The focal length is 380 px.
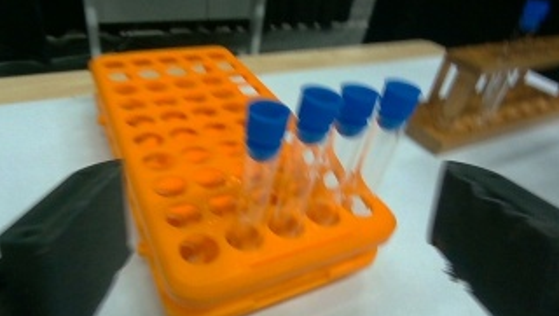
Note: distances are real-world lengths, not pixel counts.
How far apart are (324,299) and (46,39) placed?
1593 mm

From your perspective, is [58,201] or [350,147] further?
[350,147]

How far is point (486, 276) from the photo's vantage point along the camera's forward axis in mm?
79

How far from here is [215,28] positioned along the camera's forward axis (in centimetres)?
225.5

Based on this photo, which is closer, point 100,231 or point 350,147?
point 100,231

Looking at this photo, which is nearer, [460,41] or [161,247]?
[161,247]

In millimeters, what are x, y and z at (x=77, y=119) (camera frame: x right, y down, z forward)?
(-173, -33, 311)

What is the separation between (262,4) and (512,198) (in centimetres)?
185.9

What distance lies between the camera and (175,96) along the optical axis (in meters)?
0.27

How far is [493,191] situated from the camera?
0.266ft

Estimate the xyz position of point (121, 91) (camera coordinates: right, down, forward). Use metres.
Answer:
(-0.118, -0.049, 0.274)

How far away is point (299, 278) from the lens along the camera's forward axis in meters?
0.19

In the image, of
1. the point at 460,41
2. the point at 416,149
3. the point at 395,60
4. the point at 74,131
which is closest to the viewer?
the point at 74,131

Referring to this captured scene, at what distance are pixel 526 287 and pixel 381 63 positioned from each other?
49.4cm

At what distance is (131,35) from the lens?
6.689 feet

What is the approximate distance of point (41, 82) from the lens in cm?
38.2

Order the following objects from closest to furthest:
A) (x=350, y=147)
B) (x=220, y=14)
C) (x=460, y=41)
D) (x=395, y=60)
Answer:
(x=350, y=147)
(x=395, y=60)
(x=460, y=41)
(x=220, y=14)

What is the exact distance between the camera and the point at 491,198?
0.08 metres

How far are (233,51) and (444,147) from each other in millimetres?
1864

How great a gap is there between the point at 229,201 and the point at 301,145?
0.06m

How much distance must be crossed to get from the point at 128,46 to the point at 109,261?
208.0 centimetres

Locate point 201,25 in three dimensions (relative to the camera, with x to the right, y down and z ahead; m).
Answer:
(-0.458, -0.777, 2.208)

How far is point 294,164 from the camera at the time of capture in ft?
0.55
